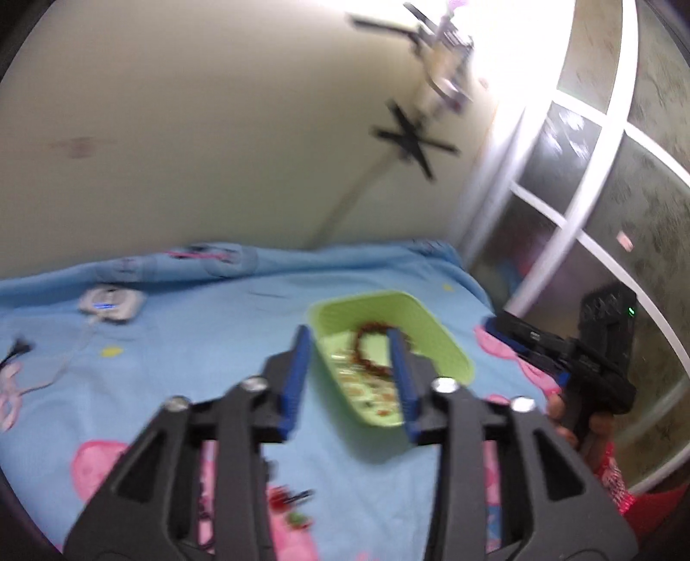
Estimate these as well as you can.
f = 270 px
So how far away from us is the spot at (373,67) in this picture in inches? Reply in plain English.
It's 11.8 inches away.

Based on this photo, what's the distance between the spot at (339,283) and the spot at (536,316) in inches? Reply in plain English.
approx 18.9 inches

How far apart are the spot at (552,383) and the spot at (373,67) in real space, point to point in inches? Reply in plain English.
Around 25.1 inches, point to point.

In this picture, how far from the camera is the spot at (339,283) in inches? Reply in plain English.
The camera is 17.3 inches from the spot at (339,283).

